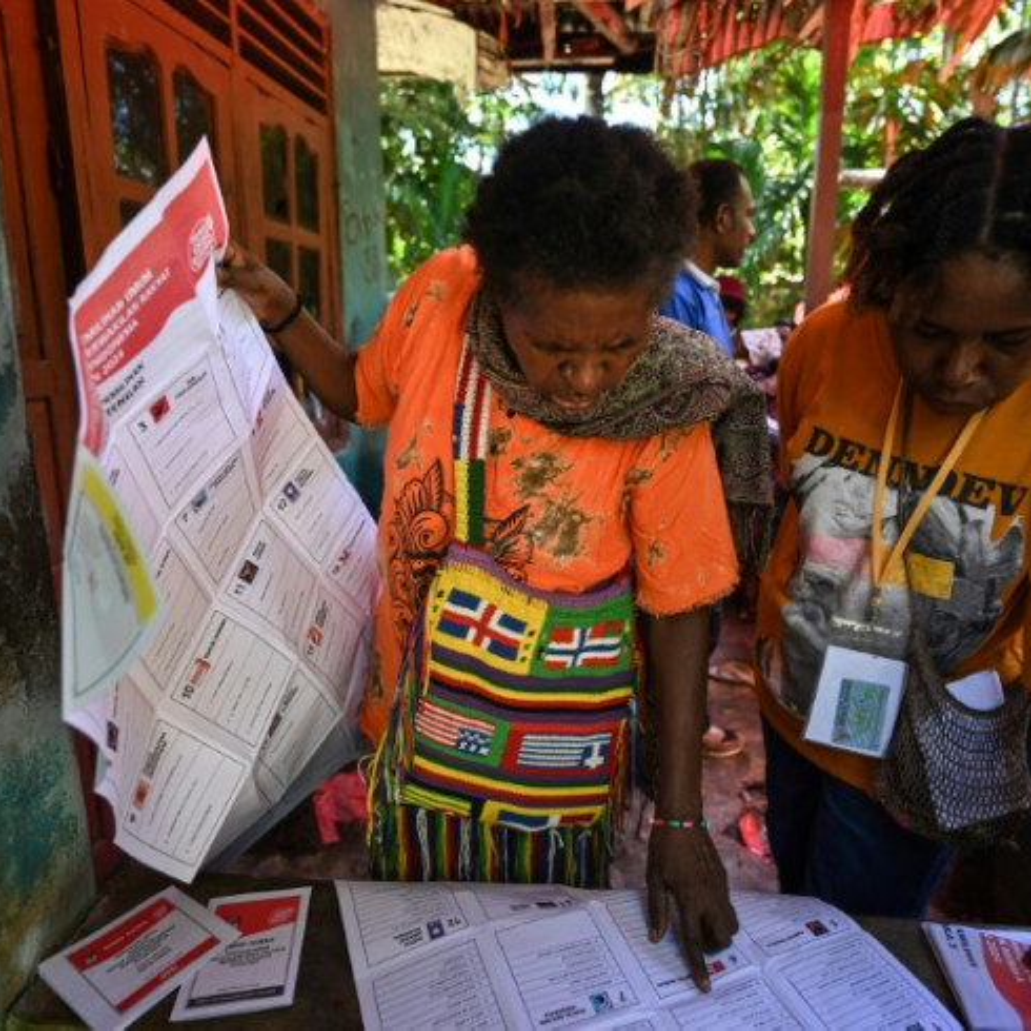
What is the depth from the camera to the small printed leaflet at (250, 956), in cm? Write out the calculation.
Edge pixels: (170, 1020), (310, 888)
Real span across the line of sight ≈ 26.2 cm
Span in the image = √((310 − 170)² + (1020 − 888)²) = 192 px
Focal length ≈ 850 px
Depth = focal length × real span / span in the image = 850 × 26.2 / 192 = 116.0 cm
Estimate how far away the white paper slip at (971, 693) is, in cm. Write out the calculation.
Edge pixels: (947, 690), (1004, 691)
Real span across the line of sight ≈ 8.3 cm
Span in the image = √((1004 − 947)² + (691 − 690)²) = 57 px
Depth = focal length × real span / span in the image = 850 × 8.3 / 57 = 123.8 cm
